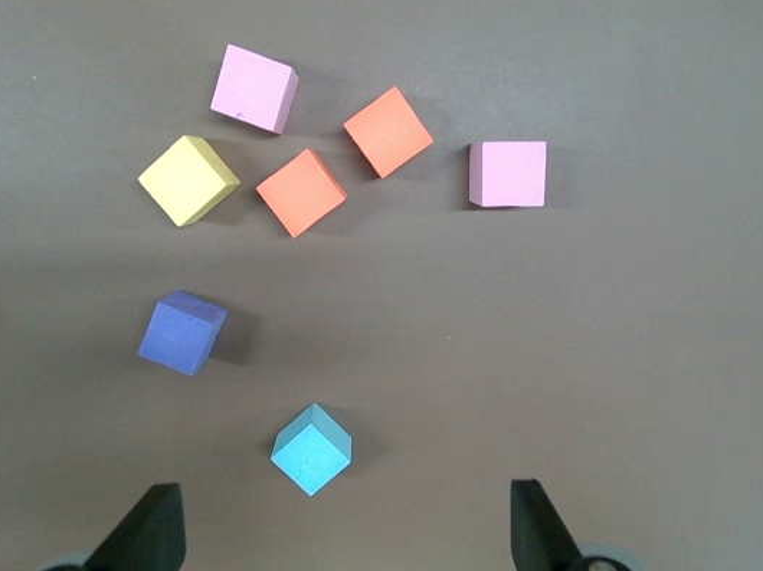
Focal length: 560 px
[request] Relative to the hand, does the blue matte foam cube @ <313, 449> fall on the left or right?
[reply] Easy: left.
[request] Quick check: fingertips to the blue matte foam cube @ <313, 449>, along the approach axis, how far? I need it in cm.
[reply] Around 39.9 centimetres to go.
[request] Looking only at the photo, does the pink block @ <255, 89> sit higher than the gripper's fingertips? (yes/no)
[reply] Yes.
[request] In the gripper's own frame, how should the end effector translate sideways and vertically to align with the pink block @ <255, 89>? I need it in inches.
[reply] Aligning the claw with the pink block @ <255, 89> in the tool frame takes 4.0 inches left and 7.7 inches up.
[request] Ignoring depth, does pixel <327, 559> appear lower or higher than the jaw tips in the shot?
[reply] In the shot, pixel <327, 559> appears lower than the jaw tips.
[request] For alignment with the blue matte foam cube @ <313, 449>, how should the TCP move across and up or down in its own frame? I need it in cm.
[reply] You'd move 6.0 centimetres left and 15.8 centimetres down.
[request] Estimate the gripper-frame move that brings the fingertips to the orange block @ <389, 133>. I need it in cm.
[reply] Go 1.9 centimetres right, 15.9 centimetres up and 37.3 centimetres forward.
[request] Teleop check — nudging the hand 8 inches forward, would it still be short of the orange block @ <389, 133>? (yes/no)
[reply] Yes
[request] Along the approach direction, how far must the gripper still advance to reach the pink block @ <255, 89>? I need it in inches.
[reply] Something like 14.3 inches.
